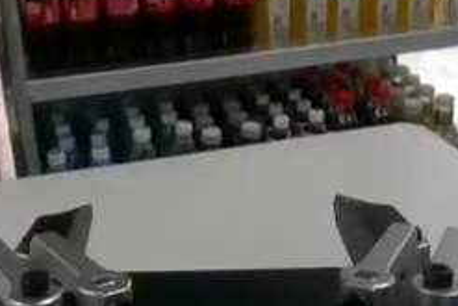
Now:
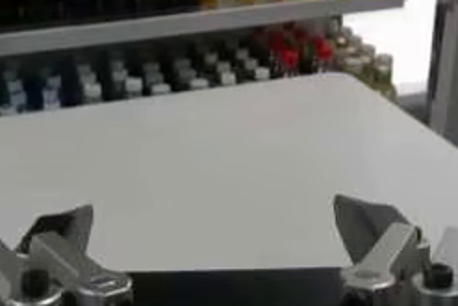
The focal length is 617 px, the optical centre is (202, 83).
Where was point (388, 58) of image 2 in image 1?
[449, 98]
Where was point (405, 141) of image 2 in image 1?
out of view
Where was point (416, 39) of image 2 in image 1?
out of view
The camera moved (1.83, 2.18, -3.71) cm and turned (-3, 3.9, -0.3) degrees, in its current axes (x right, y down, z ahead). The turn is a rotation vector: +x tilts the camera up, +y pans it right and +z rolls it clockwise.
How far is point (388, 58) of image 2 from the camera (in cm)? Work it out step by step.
Same point in image 1: (449, 98)
Lens distortion: small
Without the rotation = (449, 98) rotated by (3, -3.9, 0.3) degrees = (402, 67)
Shift in x = 402 - 388 = 14 px
Pixels from centre = 402 - 202 = 200 px
Depth = (focal length * move right - pixels from centre * move ahead) / shift = (617 * 1.83 - 200 * (-3.71)) / 14 = (1129.11 - (-742)) / 14 = 1871.11 / 14 = 133.7 cm
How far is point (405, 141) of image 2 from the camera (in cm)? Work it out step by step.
Same point in image 1: out of view, so can't triangulate
Depth by eye ~ 55.7 cm
